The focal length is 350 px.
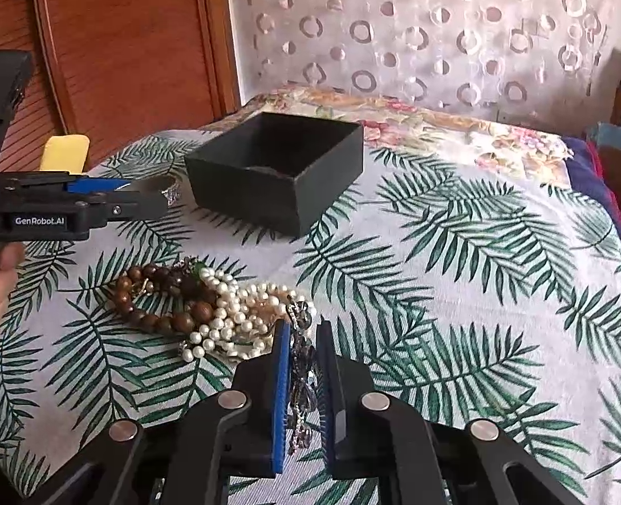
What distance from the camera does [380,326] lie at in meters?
0.219

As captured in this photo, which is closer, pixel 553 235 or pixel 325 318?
pixel 325 318

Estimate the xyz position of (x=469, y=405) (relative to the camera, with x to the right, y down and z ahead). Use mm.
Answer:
(90, 86, 171)

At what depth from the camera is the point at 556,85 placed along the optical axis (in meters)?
1.461

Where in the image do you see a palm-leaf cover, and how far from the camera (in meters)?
(476, 271), 0.248 meters

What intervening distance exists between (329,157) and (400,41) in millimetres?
1912

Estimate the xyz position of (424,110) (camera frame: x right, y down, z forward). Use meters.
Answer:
(0.471, -0.580, 1.309)

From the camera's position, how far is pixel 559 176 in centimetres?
90.2

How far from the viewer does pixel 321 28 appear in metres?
1.847

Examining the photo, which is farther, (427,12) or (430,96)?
(430,96)

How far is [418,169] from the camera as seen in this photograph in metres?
0.371

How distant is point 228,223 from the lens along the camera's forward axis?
1.034ft

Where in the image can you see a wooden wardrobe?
(20, 3)

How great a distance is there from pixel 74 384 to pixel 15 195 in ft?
0.435

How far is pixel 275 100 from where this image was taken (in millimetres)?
1361

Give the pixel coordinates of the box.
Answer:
(276,169)

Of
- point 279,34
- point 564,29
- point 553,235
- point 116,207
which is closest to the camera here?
point 116,207

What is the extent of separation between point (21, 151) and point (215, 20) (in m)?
0.936

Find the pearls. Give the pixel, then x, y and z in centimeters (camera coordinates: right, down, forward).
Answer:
[236,317], at (-4.7, 4.1, 21.8)

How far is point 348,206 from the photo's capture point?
12.75 inches

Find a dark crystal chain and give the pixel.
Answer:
(302, 374)

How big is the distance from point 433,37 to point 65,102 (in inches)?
72.39
